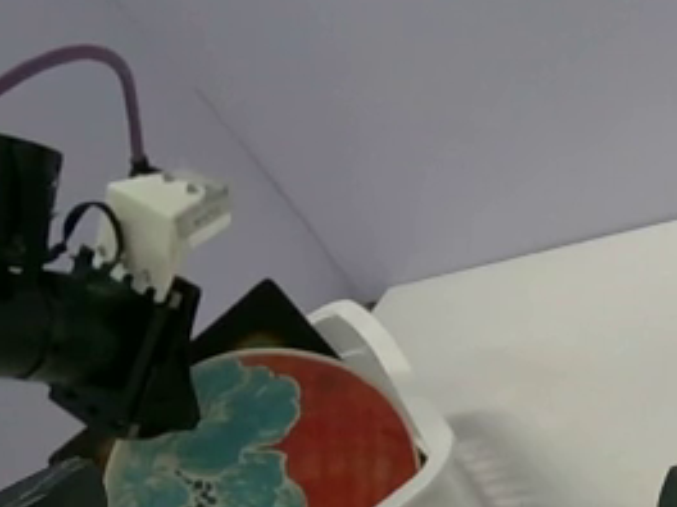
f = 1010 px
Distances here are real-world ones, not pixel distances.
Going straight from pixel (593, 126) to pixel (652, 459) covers 318 mm.
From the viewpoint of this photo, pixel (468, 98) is 897 mm away.
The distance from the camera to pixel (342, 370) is 665 mm.
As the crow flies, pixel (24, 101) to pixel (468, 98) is 408 mm.
